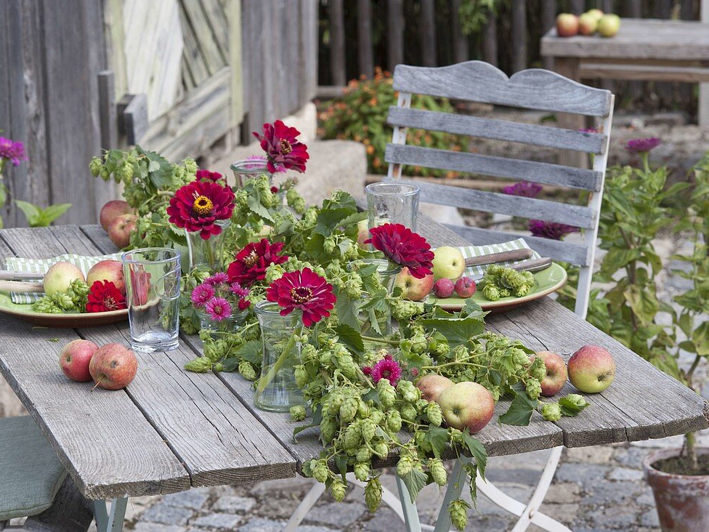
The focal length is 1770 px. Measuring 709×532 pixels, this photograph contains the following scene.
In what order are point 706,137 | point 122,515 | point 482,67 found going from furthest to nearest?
point 706,137 > point 482,67 > point 122,515

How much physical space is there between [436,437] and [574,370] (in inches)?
18.4

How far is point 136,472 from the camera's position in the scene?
253cm

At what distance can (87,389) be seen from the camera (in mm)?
3063

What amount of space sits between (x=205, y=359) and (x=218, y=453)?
22.1 inches

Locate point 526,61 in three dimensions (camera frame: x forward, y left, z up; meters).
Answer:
(15.94, -1.54, 1.84)

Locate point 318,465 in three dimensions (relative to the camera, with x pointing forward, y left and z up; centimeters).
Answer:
(252, 5, -28)

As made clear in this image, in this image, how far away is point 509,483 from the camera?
233 inches

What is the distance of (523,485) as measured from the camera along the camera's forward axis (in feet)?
19.3

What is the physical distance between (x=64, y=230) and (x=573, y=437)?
2.27 metres

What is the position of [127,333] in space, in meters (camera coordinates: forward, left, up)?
(3.53, 0.45, -0.13)

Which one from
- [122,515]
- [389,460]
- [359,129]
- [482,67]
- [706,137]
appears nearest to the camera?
[389,460]

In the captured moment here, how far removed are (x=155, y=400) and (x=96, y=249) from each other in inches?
57.5

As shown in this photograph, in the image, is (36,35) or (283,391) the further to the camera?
(36,35)

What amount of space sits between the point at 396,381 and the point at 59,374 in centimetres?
72

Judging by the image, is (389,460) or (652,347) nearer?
(389,460)

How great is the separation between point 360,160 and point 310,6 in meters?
1.86

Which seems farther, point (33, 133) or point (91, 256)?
point (33, 133)

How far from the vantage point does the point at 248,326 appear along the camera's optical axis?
315 cm

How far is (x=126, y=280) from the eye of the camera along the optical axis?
326 centimetres

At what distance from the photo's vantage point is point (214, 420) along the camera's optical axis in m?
2.85

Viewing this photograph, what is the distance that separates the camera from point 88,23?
6.56 meters

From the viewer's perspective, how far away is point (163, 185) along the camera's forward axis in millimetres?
4015
